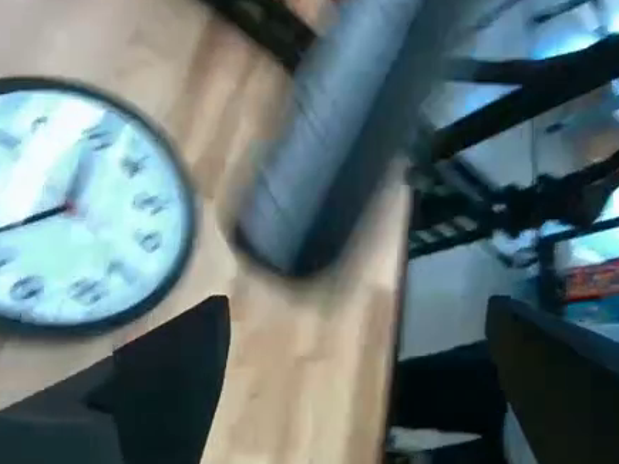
Lateral shift needed to align the end effector with the clock near <50, 202>? (Unit: centimetres) Number only. Count right as positive.
-21.6
How much does the wrist need to advance for the fingertips to be even with the clock near <50, 202>? (Unit: centimetres) Number only.
23.8
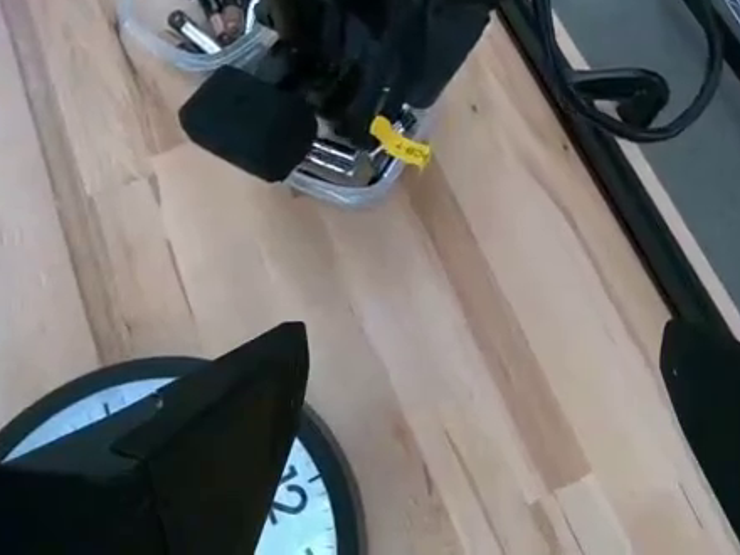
Lateral shift needed to align the end effector with the clock near <313, 527>? (Unit: centimetres) Number only. Count right as positive.
-7.0
How much does the wrist need to advance for the fingertips to be even with the clock near <313, 527>? (Unit: centimetres) Number only.
10.1
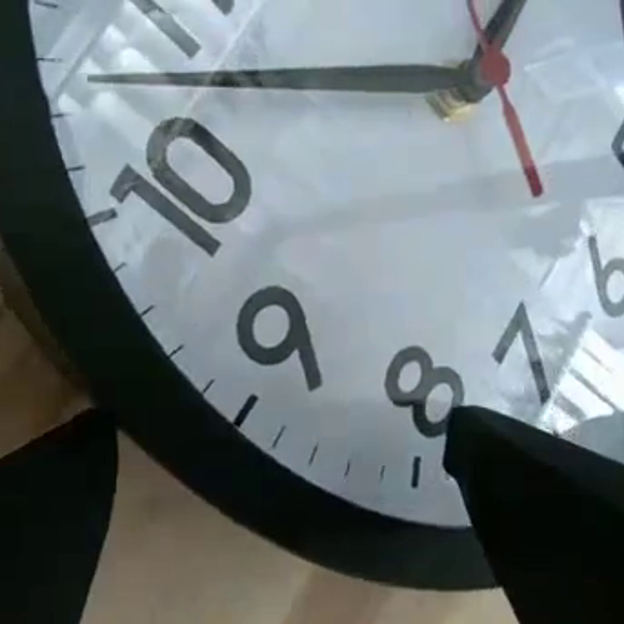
Lateral shift needed to align the end effector with the clock near <352, 217>? (Unit: centimetres) Number only. Count right as positive.
1.4
How much does the wrist need to advance for the fingertips to be even with the clock near <352, 217>? (Unit: centimetres) Number only.
3.2
